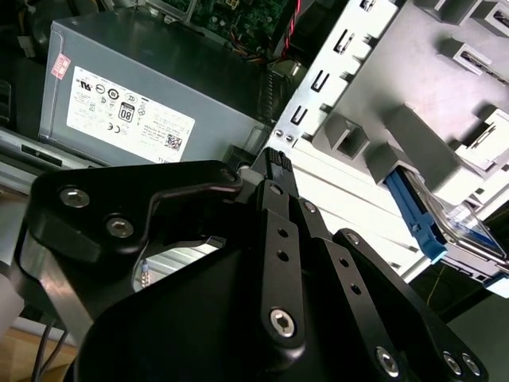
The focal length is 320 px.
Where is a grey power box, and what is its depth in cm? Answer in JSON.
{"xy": [141, 91], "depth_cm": 19.3}
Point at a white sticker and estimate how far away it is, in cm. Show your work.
Location: (106, 111)
Opposite edges: (70, 95), (185, 144)
Apparent size = sqrt((185 - 70)**2 + (144 - 95)**2) = 125 px
Real size ~ 7.7 cm
Distance = focal length * real size / apparent size = 320 * 7.7 / 125 = 19.7 cm
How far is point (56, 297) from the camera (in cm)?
7.0
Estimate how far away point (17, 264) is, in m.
0.077
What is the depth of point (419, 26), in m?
0.299
